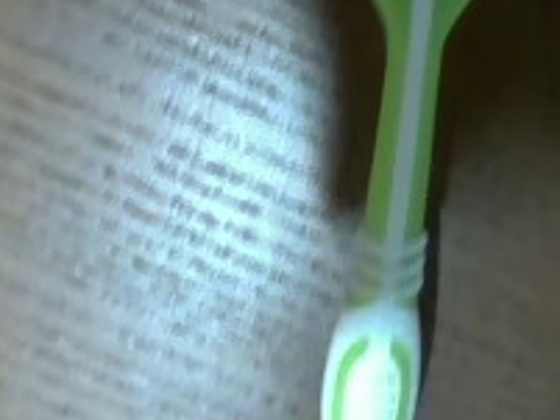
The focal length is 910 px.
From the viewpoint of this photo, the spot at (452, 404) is 14 cm away.
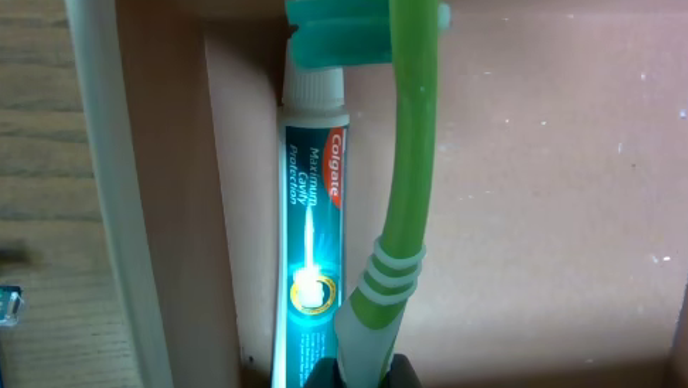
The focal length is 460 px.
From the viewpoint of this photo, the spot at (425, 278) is 17 cm away.
